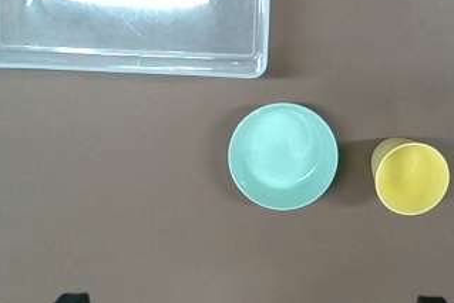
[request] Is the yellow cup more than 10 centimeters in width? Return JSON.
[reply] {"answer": false}
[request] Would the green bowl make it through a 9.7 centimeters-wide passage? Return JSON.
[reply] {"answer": false}
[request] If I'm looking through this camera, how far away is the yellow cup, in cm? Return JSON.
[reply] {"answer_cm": 59.6}
